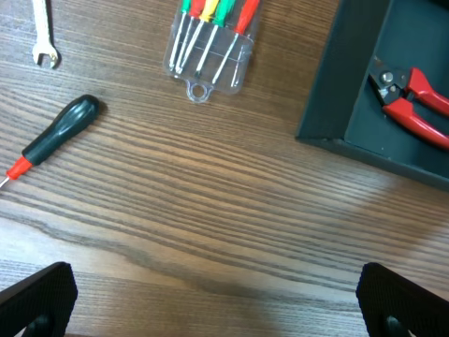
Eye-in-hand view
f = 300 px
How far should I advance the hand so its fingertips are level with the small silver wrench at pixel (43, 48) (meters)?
0.200 meters or so.

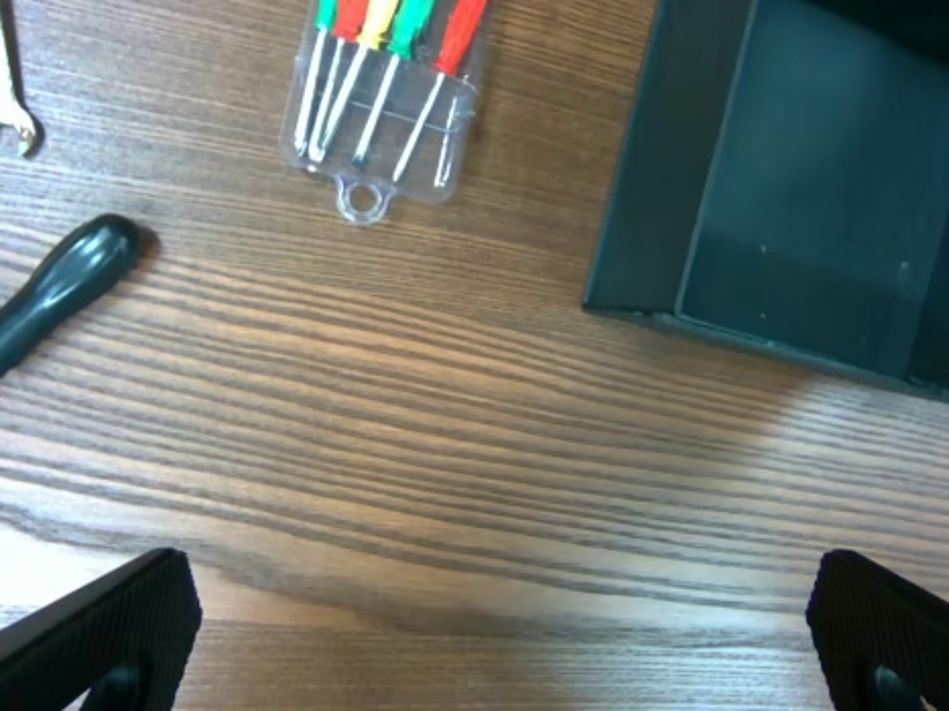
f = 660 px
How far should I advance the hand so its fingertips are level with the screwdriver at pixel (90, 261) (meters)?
0.159 meters or so.

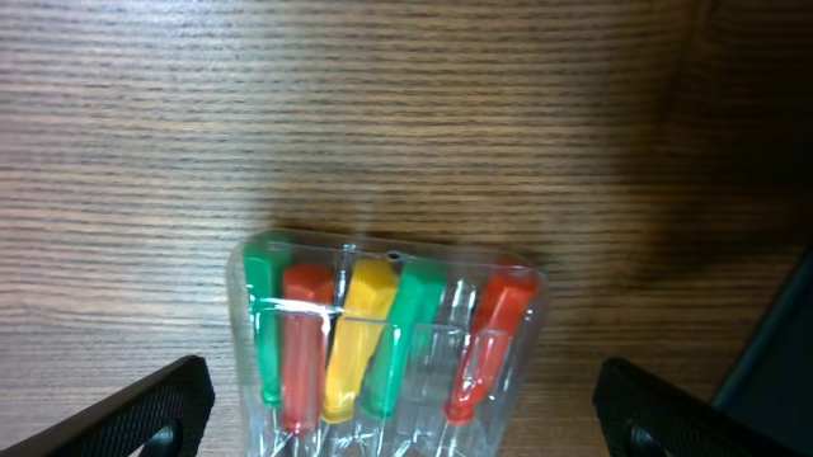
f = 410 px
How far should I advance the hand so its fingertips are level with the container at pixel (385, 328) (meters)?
0.012 meters or so.

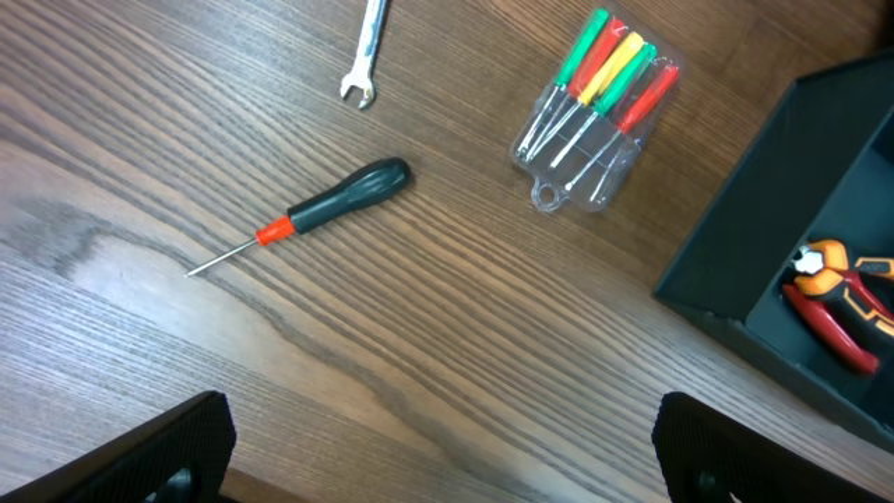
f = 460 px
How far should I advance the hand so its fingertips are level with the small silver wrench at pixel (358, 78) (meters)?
0.218 meters or so.

